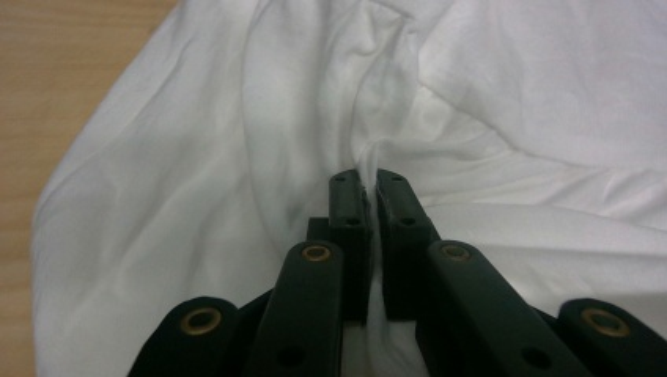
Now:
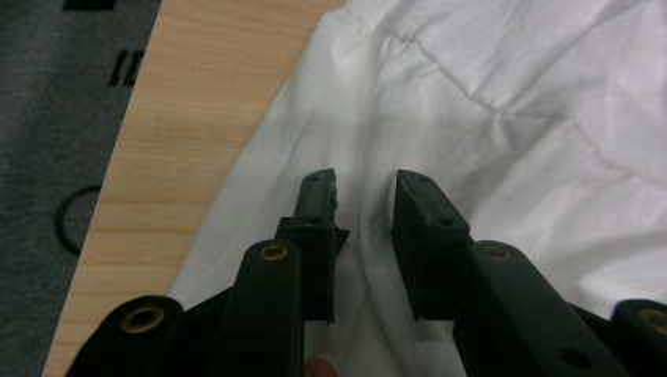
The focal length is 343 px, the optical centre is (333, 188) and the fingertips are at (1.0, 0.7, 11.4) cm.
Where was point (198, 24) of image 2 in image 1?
[16, 21]
